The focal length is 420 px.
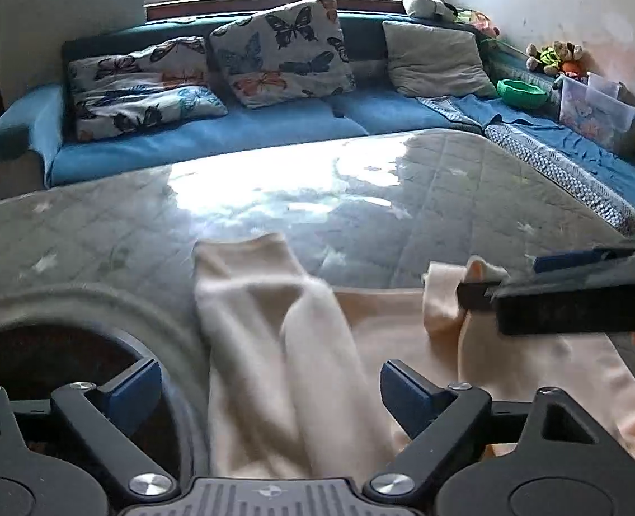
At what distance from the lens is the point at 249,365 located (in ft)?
0.755

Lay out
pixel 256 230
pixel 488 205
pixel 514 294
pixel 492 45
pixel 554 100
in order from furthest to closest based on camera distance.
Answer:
pixel 492 45 → pixel 554 100 → pixel 488 205 → pixel 256 230 → pixel 514 294

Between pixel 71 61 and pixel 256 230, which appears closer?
pixel 256 230

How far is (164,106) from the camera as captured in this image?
1.463m

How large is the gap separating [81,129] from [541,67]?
2.330 metres

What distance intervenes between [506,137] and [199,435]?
174.6 centimetres

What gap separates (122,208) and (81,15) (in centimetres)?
176.9

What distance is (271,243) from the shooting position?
0.354 metres

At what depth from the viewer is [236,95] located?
1729 mm

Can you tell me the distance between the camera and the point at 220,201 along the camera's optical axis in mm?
416

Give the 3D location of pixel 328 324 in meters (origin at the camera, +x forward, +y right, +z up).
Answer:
(0.239, 0.007, -0.038)

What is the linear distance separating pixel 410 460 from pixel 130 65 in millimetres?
1873

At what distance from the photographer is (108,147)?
1.288 m

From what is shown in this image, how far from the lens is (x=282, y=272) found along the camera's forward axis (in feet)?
1.072

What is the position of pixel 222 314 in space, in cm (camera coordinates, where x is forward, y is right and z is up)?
(26.3, -6.1, -3.6)

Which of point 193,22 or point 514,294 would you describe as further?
point 193,22

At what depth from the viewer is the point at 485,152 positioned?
557 millimetres

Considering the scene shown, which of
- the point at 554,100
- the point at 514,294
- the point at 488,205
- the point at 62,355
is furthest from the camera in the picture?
the point at 554,100

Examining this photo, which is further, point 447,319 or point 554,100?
point 554,100

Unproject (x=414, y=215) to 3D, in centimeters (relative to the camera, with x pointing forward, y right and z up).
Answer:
(41.0, 9.7, 4.3)

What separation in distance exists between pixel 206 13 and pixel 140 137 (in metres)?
1.107

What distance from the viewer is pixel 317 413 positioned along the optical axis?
0.622ft

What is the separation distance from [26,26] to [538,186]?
210.8 cm
